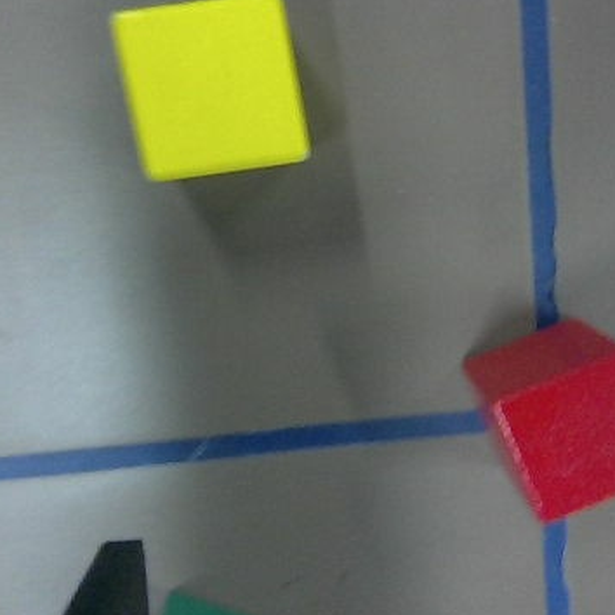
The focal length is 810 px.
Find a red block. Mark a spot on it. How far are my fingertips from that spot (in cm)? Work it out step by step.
Where the fingertips would meet: pixel (385, 554), depth ≈ 16.0 cm
Red block: pixel (567, 402), depth ≈ 26.0 cm
Forward = object depth - fingertip depth = 26.0 - 16.0 = 10.0 cm
Right of the fingertips ≈ 6.7 cm
Down from the fingertips ≈ -1.3 cm
Distance = √(forward² + right² + down²) = √(10.0² + 6.7² + (-1.3)²) = 12.1 cm
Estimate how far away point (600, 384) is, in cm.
26.0
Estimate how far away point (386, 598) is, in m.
0.324
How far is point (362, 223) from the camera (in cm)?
29.4
